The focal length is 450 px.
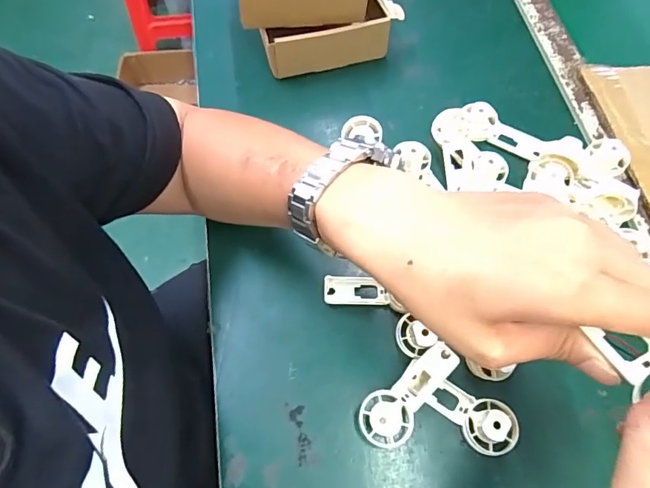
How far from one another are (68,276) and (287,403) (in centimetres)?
19.2

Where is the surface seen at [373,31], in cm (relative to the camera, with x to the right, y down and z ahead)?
(5.2, -22.7, 47.8)

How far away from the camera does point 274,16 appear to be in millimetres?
460

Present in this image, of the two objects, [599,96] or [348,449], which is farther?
[599,96]

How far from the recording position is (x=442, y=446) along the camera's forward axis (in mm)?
351

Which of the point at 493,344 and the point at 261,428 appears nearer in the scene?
the point at 493,344

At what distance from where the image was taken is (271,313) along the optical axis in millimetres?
398

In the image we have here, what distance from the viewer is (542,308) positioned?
7.48 inches

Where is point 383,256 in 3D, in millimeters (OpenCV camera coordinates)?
(30, 6, 226)

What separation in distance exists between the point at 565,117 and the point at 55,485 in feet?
1.753

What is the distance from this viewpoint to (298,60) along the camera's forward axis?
48.6cm

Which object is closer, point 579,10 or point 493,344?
point 493,344

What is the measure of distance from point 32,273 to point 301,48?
347mm

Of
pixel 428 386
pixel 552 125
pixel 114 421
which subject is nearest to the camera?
pixel 114 421

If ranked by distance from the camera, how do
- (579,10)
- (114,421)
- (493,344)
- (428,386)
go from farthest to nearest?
(579,10), (428,386), (114,421), (493,344)

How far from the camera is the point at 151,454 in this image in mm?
347

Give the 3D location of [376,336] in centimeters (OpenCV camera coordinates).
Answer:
(4.5, 8.0, 38.9)

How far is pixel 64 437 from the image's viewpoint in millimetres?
221

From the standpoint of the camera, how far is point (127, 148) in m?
0.301

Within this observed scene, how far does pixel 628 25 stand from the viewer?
62.5cm

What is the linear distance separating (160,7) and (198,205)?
1.515m

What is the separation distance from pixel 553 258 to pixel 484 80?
377mm

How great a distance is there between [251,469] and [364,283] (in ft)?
0.573
